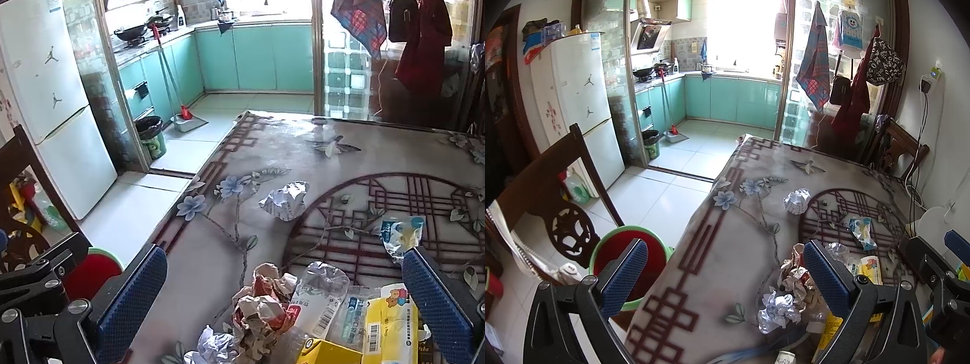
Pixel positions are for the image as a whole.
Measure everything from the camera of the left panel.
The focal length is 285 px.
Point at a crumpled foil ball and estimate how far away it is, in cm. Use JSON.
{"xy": [285, 201], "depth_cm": 45.2}
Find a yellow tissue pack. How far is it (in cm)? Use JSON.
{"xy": [388, 343], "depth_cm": 24.7}
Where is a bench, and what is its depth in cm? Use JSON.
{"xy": [234, 246], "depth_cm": 43.6}
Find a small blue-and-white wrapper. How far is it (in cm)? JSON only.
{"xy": [400, 227], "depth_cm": 42.1}
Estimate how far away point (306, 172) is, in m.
0.574
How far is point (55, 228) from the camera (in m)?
1.429
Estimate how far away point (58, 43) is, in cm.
115.8
